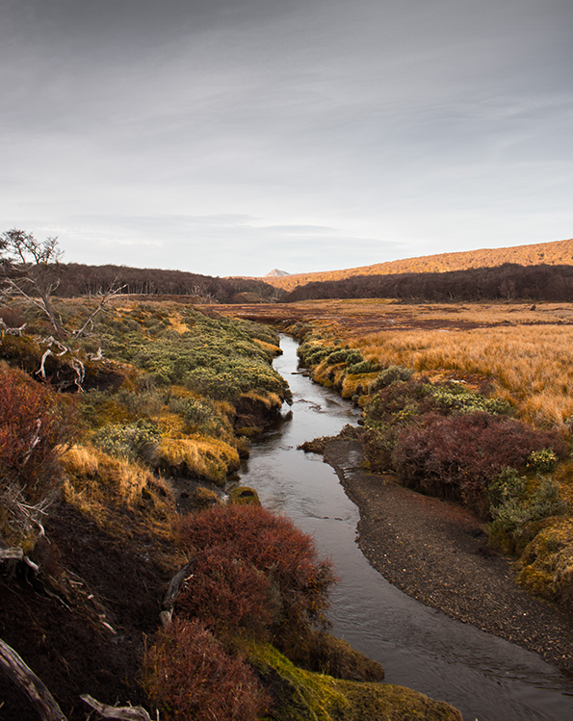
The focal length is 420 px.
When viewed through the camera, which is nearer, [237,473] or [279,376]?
[237,473]

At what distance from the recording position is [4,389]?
220 inches

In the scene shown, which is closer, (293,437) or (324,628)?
(324,628)

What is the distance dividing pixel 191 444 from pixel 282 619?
6.65 meters

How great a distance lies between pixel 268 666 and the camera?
5088mm

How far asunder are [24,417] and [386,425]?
12.3 m

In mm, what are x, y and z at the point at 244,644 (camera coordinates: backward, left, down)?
(-5170, 528, 3538)

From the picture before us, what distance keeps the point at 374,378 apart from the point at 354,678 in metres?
18.1

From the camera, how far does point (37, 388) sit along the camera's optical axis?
7246mm

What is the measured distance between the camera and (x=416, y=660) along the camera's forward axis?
21.0 feet

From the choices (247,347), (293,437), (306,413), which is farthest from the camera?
(247,347)

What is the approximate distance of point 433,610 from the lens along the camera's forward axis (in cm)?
749

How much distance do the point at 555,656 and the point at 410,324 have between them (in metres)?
41.1

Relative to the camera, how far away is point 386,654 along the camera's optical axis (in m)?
6.55

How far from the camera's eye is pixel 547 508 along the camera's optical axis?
8.86 meters

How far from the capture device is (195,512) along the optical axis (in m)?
8.56

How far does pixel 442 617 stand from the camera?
7320 mm

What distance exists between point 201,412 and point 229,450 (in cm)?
213

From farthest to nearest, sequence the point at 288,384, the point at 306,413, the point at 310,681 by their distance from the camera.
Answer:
the point at 288,384, the point at 306,413, the point at 310,681

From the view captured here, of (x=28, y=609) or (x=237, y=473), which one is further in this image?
(x=237, y=473)

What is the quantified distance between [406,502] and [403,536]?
1.70 m

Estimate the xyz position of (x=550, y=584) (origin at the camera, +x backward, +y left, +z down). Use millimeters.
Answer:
(-7447, -4726, 4023)

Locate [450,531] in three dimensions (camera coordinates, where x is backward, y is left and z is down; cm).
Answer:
(-974, -384, 402)
